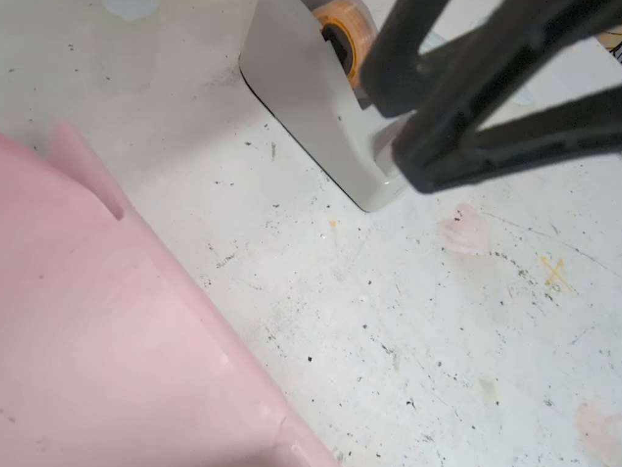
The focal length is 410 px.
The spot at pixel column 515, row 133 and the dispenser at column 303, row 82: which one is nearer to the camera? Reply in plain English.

The spot at pixel column 515, row 133 and the dispenser at column 303, row 82 differ in depth, and the closer of them is the spot at pixel column 515, row 133.

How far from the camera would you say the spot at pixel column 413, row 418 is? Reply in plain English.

The estimated depth of the spot at pixel column 413, row 418 from the camera is 19 centimeters.

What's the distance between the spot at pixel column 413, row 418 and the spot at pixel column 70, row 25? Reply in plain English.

The segment joining the spot at pixel column 413, row 418 and the spot at pixel column 70, row 25 has a length of 26 centimeters.

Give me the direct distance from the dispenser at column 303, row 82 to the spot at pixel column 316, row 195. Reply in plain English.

The vector from the dispenser at column 303, row 82 to the spot at pixel column 316, row 195 has a length of 5 centimeters.

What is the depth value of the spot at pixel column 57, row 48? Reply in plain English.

The camera sees the spot at pixel column 57, row 48 at a depth of 22 centimeters.

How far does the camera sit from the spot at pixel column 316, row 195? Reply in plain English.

The estimated depth of the spot at pixel column 316, row 195 from the camera is 23 centimeters.

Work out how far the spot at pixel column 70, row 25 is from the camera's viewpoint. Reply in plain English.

Along the camera's viewing axis, the spot at pixel column 70, row 25 is 23 centimeters out.

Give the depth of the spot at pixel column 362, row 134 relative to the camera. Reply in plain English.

The spot at pixel column 362, row 134 appears at a camera distance of 22 centimeters.

